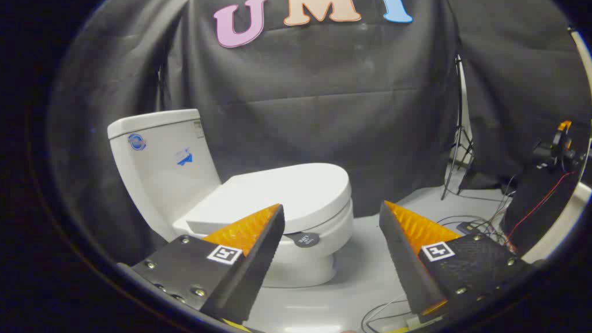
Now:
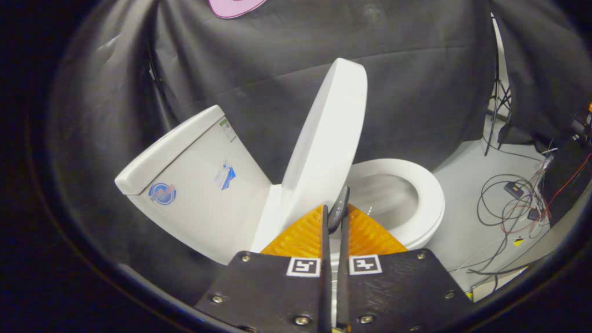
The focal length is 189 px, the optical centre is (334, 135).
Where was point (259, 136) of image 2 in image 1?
[225, 150]
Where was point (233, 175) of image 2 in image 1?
[190, 159]
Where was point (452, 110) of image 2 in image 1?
[399, 149]
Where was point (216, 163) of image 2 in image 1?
[181, 145]
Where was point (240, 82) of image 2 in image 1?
[221, 102]
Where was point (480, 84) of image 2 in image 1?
[430, 126]
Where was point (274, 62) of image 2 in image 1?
[249, 90]
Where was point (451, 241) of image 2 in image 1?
[386, 273]
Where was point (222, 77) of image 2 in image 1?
[209, 94]
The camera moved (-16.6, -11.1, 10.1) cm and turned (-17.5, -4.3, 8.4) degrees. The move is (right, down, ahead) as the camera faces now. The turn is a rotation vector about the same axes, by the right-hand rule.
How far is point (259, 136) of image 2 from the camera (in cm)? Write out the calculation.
In image 1: (225, 150)
Lens distortion: too large to triangulate
Depth ~ 79.4 cm
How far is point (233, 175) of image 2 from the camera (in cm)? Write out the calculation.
In image 1: (190, 159)
Lens distortion: too large to triangulate
Depth ~ 41.5 cm
